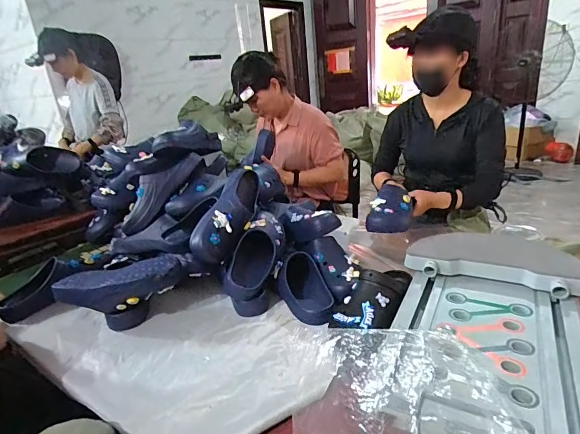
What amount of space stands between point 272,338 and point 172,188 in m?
0.585

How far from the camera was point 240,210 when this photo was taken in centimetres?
92.0

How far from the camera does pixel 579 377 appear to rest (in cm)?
54.3

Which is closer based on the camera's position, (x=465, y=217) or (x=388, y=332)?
(x=388, y=332)

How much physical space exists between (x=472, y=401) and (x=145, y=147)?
1170 millimetres

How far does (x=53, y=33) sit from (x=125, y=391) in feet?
7.468

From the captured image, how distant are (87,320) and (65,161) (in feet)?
2.498

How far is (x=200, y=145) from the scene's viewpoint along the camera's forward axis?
4.035ft

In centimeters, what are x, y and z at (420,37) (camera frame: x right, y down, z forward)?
(42.0, -57.8, 120.3)

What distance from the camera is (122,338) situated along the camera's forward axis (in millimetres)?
843

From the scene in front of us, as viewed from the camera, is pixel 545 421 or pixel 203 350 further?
pixel 203 350

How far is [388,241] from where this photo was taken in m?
1.242

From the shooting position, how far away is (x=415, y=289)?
79.4 centimetres

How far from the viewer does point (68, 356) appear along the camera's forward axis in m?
0.794

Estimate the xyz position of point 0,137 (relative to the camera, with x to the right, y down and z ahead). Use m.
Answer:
(-1.592, -0.437, 2.056)

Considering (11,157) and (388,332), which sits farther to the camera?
(11,157)

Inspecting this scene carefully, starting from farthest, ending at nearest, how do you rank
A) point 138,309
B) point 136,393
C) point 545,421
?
point 138,309, point 136,393, point 545,421

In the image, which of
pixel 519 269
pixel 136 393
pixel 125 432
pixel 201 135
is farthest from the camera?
pixel 201 135

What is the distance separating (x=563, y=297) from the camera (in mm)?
692

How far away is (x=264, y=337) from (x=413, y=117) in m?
0.988

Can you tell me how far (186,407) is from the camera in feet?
2.111

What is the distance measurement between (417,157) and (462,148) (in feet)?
0.530

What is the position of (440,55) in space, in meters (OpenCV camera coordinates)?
(0.464, -0.498, 1.152)
